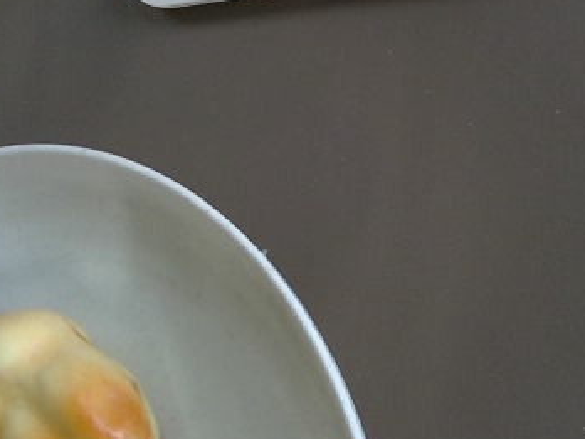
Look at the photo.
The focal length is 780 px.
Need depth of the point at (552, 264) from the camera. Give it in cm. 36.7
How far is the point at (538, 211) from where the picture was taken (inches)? 14.6
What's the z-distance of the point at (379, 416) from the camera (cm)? 40.1
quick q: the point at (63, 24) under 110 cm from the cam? yes
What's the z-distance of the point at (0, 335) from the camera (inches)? 7.6
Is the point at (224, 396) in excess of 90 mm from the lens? yes
